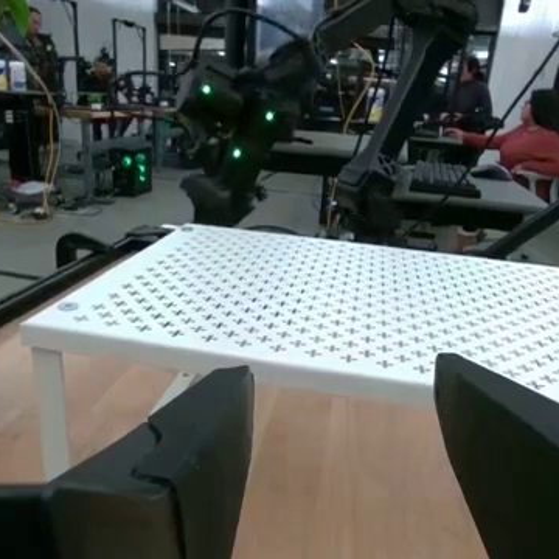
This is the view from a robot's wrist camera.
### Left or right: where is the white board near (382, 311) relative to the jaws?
right

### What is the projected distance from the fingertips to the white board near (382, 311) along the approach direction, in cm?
16.6

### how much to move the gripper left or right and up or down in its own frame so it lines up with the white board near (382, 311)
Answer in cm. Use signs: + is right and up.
(4.0, -5.6)

